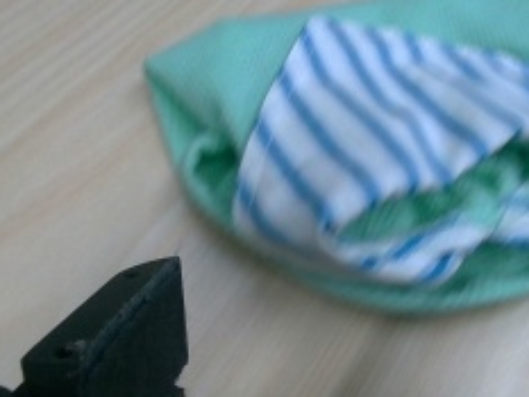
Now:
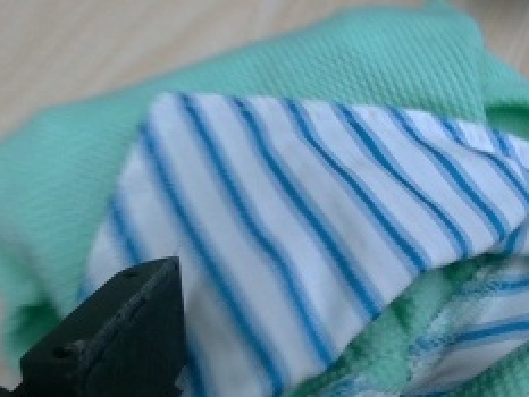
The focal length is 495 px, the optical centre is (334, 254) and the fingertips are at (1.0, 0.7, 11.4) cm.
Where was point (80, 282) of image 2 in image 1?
[253, 125]
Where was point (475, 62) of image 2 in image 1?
out of view
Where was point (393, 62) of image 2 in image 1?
[488, 18]
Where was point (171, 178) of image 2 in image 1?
[325, 66]
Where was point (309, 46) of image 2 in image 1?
out of view
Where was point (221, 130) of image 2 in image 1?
[359, 44]
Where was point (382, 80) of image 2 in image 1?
[481, 25]
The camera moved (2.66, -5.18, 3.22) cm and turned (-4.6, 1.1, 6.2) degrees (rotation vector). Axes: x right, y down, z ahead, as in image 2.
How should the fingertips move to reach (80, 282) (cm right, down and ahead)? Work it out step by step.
In image 1: (253, 125)
Lens distortion: small
Corrected for the turn = (253, 125) rotated by (4.6, -1.1, -6.2) degrees = (225, 91)
Disparity in y = 91 - 282 = -191 px
Pixels from centre = 91 - 254 = -163 px
Depth = (focal length * move down - pixels from centre * move ahead) / disparity = (495 * (-5.18) - (-163) * 3.22) / (-191) = (-2564.1 - (-524.86)) / (-191) = -2039.24 / (-191) = 10.7 cm
Right of the camera = (x - centre x) * depth / focal length = (80 - 334) * 10.7 / 495 = -5.5 cm
Down from the camera = (y - centre y) * depth / focal length = (282 - 254) * 10.7 / 495 = 0.6 cm
From the fingertips = (right, down, depth) - fingertips = (-5.5, 0.6, 10.7) - (1.0, 0.7, 11.4) = (-6.5, -0.1, -0.7) cm
If I closed now, would that point be between the fingertips? no
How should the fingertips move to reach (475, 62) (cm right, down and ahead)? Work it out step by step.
In image 1: out of view, so can't triangulate
Estimated depth ~ 14.1 cm
Right of the camera = (x - centre x) * depth / focal length = (475 - 334) * 14.1 / 495 = 4.0 cm
Down from the camera = (y - centre y) * depth / focal length = (62 - 254) * 14.1 / 495 = -5.5 cm
From the fingertips = (right, down, depth) - fingertips = (4.0, -5.5, 14.1) - (1.0, 0.7, 11.4) = (3.0, -6.2, 2.7) cm
If I closed now, would that point be between the fingertips? no
